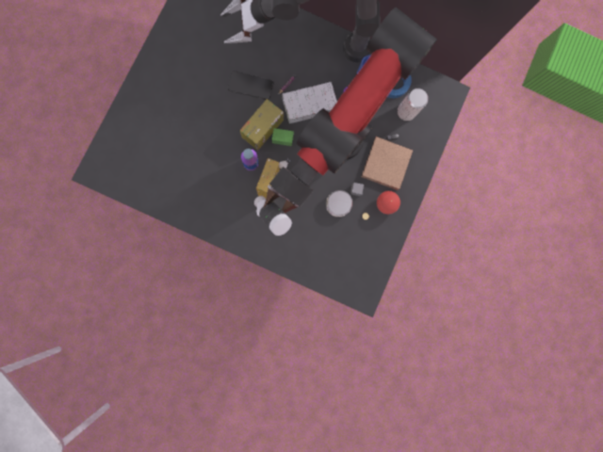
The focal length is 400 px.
Input: Estimate the camera's range to the box at (308, 102). Report lengths in m. Leave out the unit.
Output: 1.34
Input: Next, the distance between the bottle at (272, 217) and point (256, 85). Report lengths in m. Leave out the unit.
Output: 0.63
Input: How far back from the lens is the bottle at (272, 217), in m? Leave out the unit.
Output: 0.94
Input: what is distance of point (393, 91) to the camera
Report lengths in m. Leave out the unit.
Output: 1.37
Input: Okay, point (290, 82) versus point (598, 178): which one's closer to the camera?
Output: point (290, 82)
Input: Seen from the camera, which is farther off, the can at (338, 203) or point (330, 5)?
Output: point (330, 5)
Input: How far away does point (307, 137) sit from the point where this was shot, in m? Leave out the unit.
Output: 0.91
